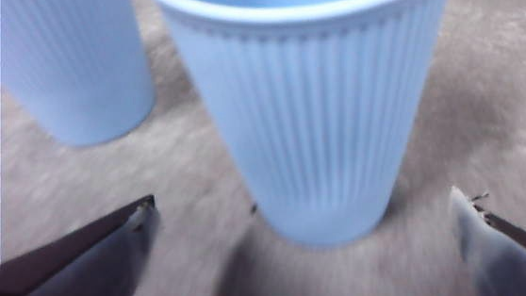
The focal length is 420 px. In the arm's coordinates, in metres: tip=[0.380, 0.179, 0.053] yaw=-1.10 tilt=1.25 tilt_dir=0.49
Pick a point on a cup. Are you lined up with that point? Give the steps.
Cup: pixel (307, 80)
Where the gripper would land, going straight down: (308, 207)
Gap right in the picture ≈ 0.002 m
Gap up in the picture ≈ -0.010 m (measured parallel to the ground, though from here the point appears above the landing spot)
Picture right, in the arm's axes = (cos(yaw), sin(yaw)) = (cos(-1.10), sin(-1.10)) = (0.454, -0.891)
Picture up, in the arm's axes = (-sin(yaw), cos(yaw)) = (0.891, 0.454)
Move = gap right × picture right + gap up × picture up = 0.002 × (0.454, -0.891) + (-0.010) × (0.891, 0.454) = (-0.008, -0.006) m
New position = tip + move = (0.380, 0.179) + (-0.008, -0.006) = (0.372, 0.173) m
Length of the move = √((-0.008)² + (-0.006)²) = 0.010 m
Lined up (within 0.02 m)? 0.010 < 0.02, so yes
